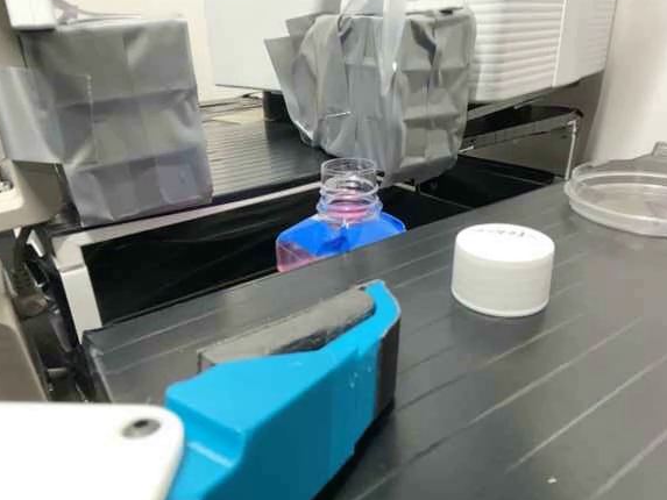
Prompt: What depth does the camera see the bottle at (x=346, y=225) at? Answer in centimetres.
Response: That's 29.5 centimetres.

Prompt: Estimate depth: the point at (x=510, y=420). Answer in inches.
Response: I'd say 6.1 inches.

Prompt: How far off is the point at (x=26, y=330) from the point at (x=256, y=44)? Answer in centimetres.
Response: Just about 39.5 centimetres.

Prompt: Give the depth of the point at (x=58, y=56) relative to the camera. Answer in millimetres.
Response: Maybe 275 millimetres.

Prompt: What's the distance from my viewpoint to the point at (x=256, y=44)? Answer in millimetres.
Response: That's 578 millimetres.

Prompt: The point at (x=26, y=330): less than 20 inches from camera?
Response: yes

